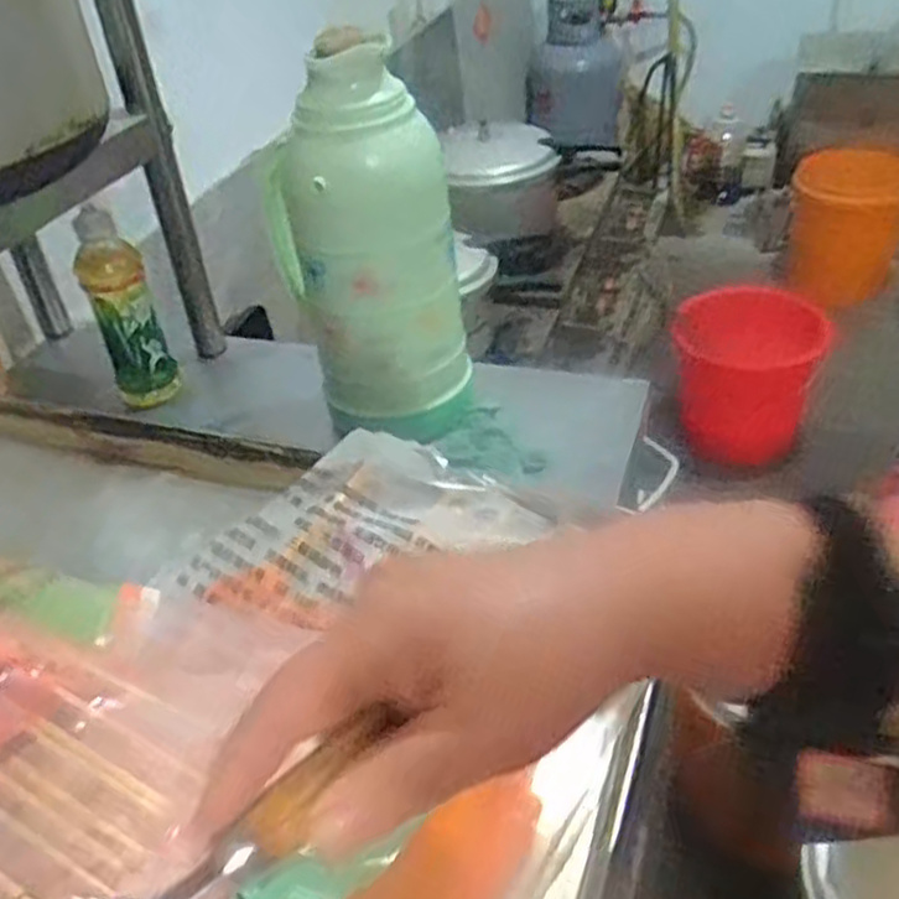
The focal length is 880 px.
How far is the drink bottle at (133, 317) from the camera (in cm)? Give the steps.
Edge pixels: (85, 203), (161, 404)
Actual size ≈ 23.6 cm
Size in pixels = sqrt((161 - 85)^2 + (404 - 203)^2) = 215 px
Distance = focal length * actual size / size in pixels = 880 * 23.6 / 215 = 96.6 cm
